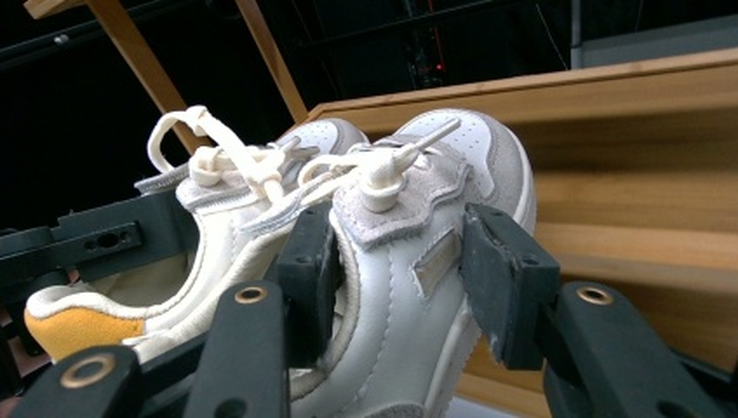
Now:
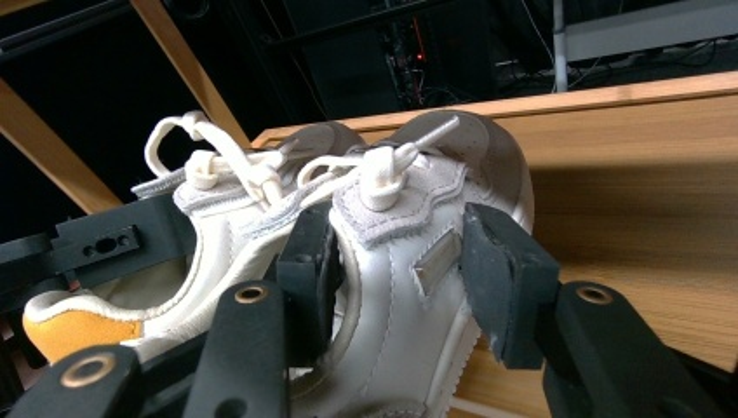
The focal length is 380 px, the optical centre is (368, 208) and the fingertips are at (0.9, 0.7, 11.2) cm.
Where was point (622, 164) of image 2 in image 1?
[630, 114]
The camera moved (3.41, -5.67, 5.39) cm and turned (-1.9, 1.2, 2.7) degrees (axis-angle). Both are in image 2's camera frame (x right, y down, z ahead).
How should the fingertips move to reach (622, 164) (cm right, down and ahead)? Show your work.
In image 1: (630, 114)
Lens distortion: small
With the camera's turn undone = (630, 114) rotated by (1.9, -1.2, -2.7) degrees = (616, 90)
Parallax in y = 90 - 164 = -74 px
Pixels from centre = 90 - 208 = -118 px
Depth = (focal length * move down - pixels from centre * move ahead) / parallax = (380 * (-5.67) - (-118) * 5.39) / (-74) = (-2154.6 - (-636.02)) / (-74) = -1518.58 / (-74) = 20.5 cm
Right of the camera ~ 13.9 cm
Down from the camera ~ -2.4 cm
From the fingertips = (right, down, depth) - fingertips = (13.9, -2.4, 20.5) - (0.9, 0.7, 11.2) = (13.0, -3.1, 9.3) cm
Between the fingers? no
